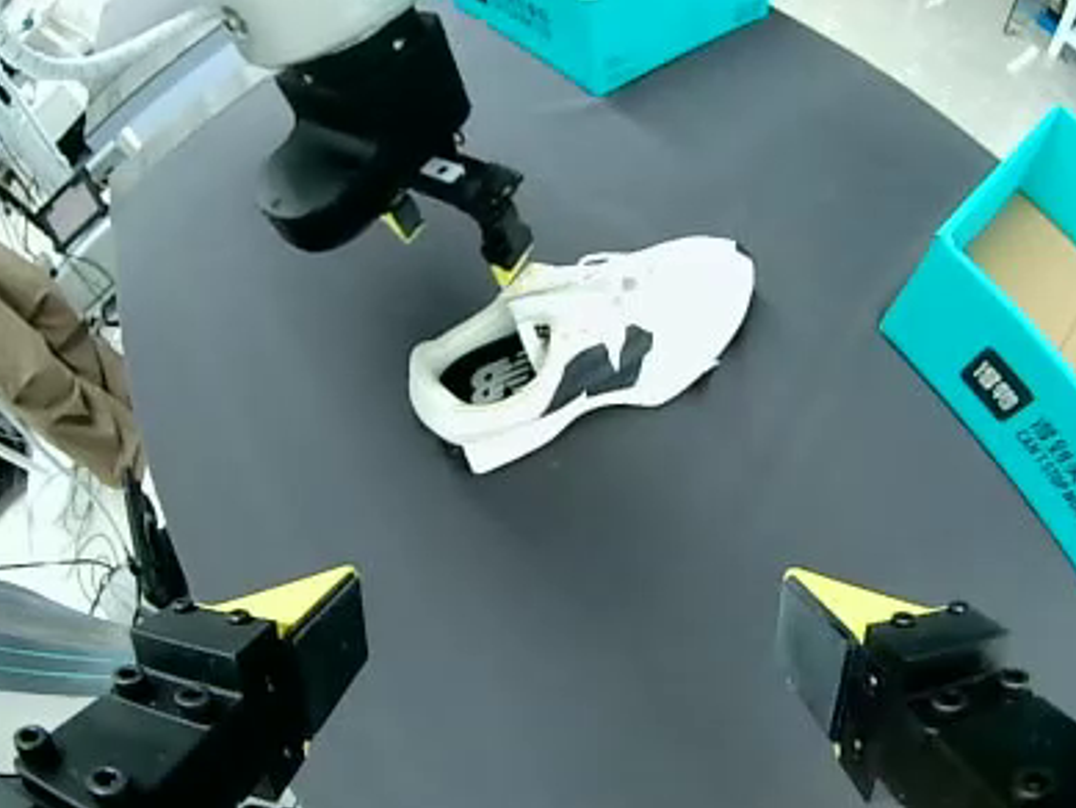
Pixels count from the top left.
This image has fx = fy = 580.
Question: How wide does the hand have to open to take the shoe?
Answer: ~115 mm.

